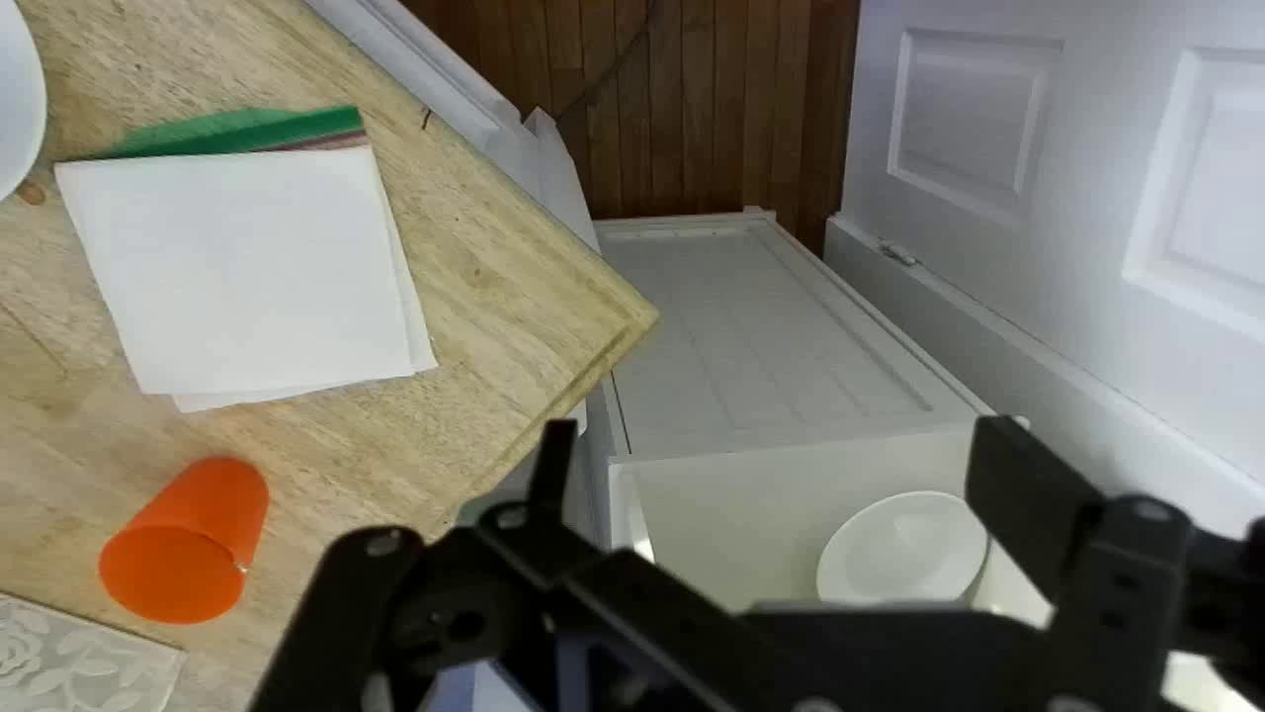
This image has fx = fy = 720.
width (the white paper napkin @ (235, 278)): 17.3 cm.
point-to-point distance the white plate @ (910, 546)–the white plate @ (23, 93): 73.2 cm.
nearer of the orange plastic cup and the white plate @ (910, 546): The orange plastic cup.
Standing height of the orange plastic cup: 8.3 cm.
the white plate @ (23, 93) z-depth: 36.5 cm.
